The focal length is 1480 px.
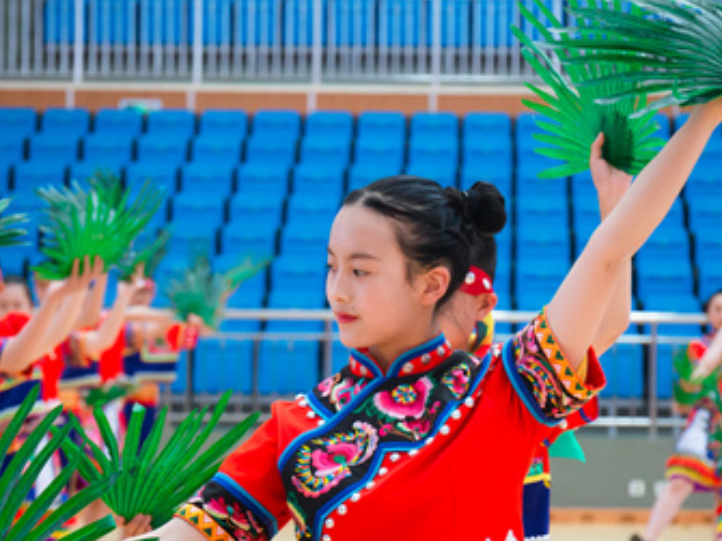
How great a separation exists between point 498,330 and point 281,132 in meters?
2.98

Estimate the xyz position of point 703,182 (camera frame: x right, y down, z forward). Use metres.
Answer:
(2.85, -0.73, 12.25)

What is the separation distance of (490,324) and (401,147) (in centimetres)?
911

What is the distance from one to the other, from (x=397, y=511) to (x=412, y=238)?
0.37 metres

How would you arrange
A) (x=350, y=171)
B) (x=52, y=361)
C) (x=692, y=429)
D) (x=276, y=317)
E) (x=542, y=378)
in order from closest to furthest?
(x=542, y=378) → (x=52, y=361) → (x=692, y=429) → (x=276, y=317) → (x=350, y=171)

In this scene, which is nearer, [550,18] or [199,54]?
[550,18]

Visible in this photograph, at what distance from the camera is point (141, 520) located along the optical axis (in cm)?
210

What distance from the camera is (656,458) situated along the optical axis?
10.6 metres

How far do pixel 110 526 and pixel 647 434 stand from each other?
919 cm

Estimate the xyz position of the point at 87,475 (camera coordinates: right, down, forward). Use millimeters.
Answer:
(-384, 288, 2072)

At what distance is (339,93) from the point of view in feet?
45.1

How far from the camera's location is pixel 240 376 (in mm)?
10587

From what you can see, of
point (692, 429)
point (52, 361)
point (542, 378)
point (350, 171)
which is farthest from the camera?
point (350, 171)

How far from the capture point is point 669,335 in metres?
10.8

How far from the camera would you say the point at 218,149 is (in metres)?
12.6

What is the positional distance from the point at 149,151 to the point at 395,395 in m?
10.8

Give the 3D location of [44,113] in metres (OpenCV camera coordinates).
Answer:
(-2.83, -1.40, 13.32)

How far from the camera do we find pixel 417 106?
45.0 ft

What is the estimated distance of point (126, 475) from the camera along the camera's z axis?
82.5 inches

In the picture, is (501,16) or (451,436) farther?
(501,16)

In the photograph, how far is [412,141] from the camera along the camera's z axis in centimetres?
1253

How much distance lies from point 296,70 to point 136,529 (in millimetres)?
12441

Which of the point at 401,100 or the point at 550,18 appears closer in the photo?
the point at 550,18
